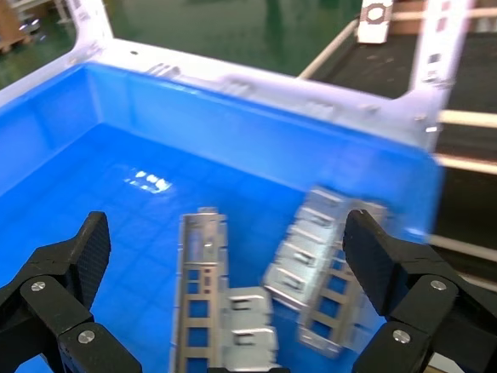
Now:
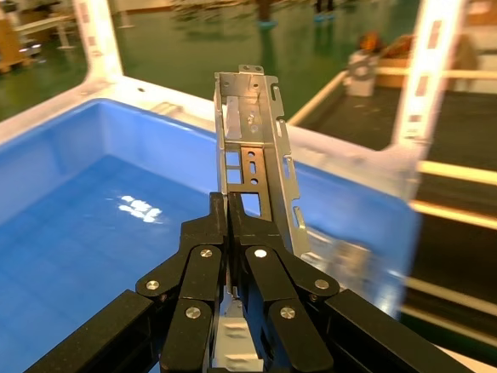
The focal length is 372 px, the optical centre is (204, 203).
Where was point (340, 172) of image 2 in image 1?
[353, 125]
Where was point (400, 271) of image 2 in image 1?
[422, 229]
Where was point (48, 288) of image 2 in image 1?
hidden
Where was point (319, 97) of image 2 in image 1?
[329, 51]
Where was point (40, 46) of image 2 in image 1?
[38, 21]
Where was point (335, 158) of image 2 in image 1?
[346, 111]
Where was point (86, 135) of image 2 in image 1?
[75, 104]
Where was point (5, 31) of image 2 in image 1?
[2, 8]
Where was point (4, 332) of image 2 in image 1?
out of view
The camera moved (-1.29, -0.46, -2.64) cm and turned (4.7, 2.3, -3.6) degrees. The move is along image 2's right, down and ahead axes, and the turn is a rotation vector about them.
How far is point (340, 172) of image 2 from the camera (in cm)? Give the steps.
In image 1: (353, 125)
Lens distortion: small
Without the rotation = (353, 125) rotated by (-4.7, -2.3, 3.6) degrees = (338, 166)
Parallax in y = 166 - 172 = -6 px, too small to triangulate
Estimated depth ~ 45.7 cm
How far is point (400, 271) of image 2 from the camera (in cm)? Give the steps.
In image 1: (422, 229)
Lens distortion: small
Without the rotation = (422, 229) rotated by (-4.7, -2.3, 3.6) degrees = (402, 272)
Parallax in x = 402 - 400 = 2 px, too small to triangulate
Estimated depth ~ 25.8 cm
